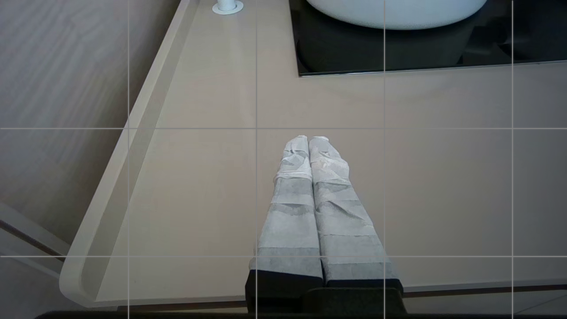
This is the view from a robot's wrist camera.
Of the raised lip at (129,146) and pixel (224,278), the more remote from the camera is the raised lip at (129,146).
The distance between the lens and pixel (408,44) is forty-one centimetres.
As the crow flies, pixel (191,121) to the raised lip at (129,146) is eight centimetres.
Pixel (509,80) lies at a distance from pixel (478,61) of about five centimetres.
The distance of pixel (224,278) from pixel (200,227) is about five centimetres.
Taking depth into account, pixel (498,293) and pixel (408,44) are thirty-four centimetres apart.
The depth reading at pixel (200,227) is twenty-five centimetres.
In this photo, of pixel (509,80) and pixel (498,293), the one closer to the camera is pixel (498,293).
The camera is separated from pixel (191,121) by thirty-four centimetres.
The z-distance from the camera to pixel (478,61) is thirty-eight centimetres.
